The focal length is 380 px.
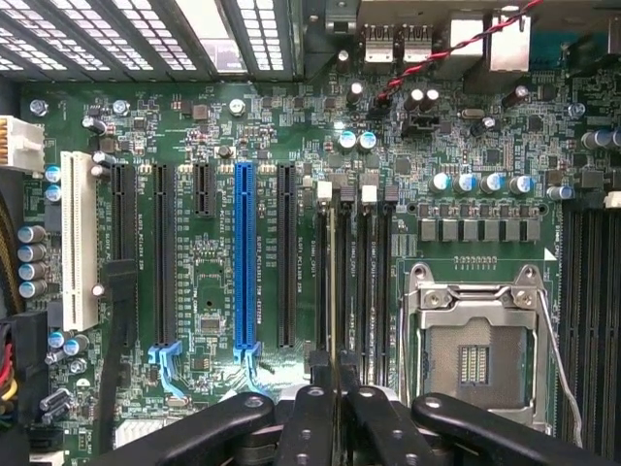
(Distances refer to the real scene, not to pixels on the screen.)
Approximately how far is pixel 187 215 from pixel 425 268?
0.406ft

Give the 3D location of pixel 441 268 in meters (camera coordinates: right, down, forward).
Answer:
(0.067, 0.016, 0.194)

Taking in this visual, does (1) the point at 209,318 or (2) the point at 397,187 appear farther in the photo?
(1) the point at 209,318

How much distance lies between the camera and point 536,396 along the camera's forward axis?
0.634 feet

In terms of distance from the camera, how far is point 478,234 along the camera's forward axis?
191 millimetres

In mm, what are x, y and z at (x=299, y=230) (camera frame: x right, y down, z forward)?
(-5, -4, 194)

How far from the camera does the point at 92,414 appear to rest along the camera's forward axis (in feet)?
0.65

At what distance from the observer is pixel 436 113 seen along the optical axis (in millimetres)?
191

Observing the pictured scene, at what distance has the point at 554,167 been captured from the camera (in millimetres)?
193

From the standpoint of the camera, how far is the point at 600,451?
193 mm

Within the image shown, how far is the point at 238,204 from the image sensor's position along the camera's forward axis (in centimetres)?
18.5

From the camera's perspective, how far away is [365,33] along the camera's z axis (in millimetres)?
174

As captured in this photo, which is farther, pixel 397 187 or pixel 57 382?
pixel 57 382

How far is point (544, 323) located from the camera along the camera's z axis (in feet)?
0.64

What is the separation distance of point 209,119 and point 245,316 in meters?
0.10

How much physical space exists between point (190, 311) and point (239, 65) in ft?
0.40

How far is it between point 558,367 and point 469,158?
0.11 meters

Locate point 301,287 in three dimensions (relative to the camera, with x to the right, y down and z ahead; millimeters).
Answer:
(-4, 25, 195)

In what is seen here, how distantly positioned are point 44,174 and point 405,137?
18.6cm
